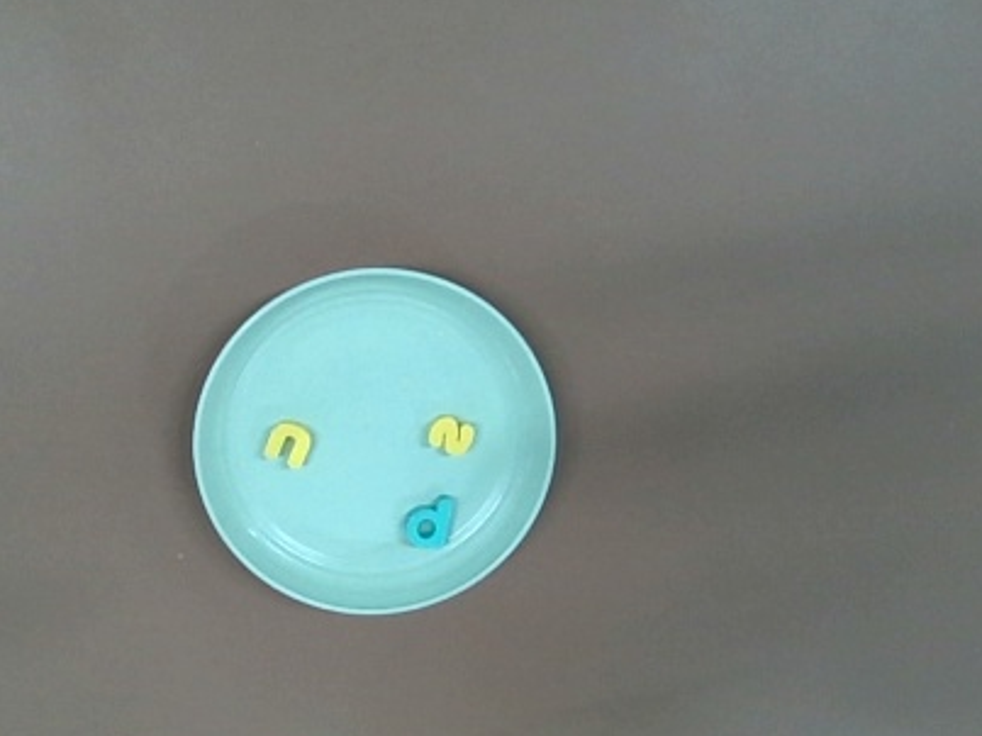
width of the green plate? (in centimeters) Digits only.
19.9
